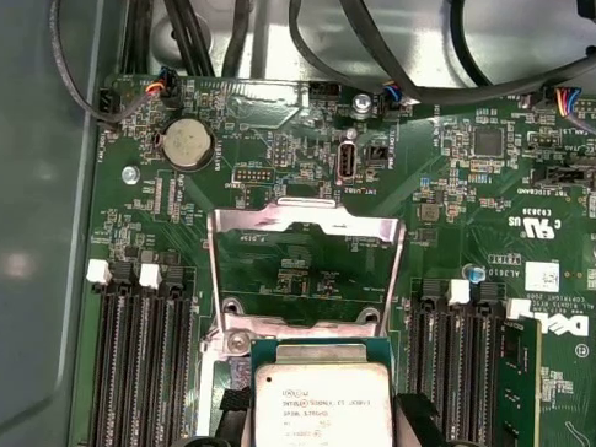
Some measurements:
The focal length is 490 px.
direct distance point column 579, row 101–point column 272, row 412 (cm): 17.1
nearer to lens (point column 248, row 257 / point column 333, row 389): point column 333, row 389
more remote of point column 272, row 412 and point column 579, row 101: point column 579, row 101
est. distance point column 75, row 116 to point column 333, row 389 (cm): 14.2
distance from camera to point column 75, row 116 (cm): 18.8
camera depth of point column 415, row 189 (cm): 19.8
